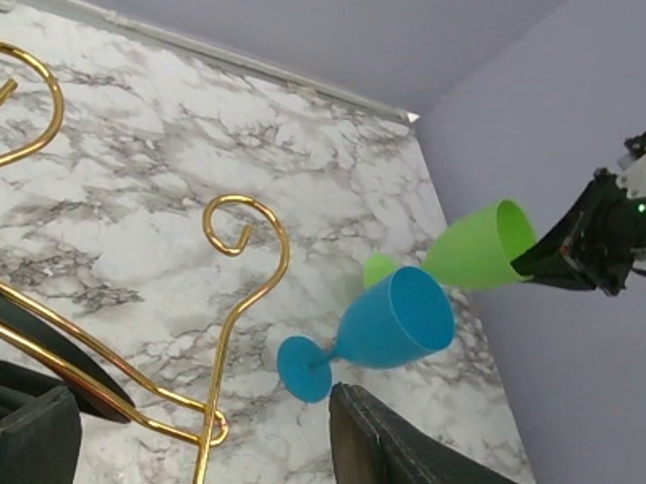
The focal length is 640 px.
[request] I need to line up with the curled gold hook near (222, 347). How far sideways? Reply in plain English.
[reply] 0.3 centimetres right to line up with the curled gold hook near (222, 347).
[request] please estimate depth for the curled gold hook near (222, 347)
Reply in plain English.
[reply] Its depth is about 27.6 centimetres.
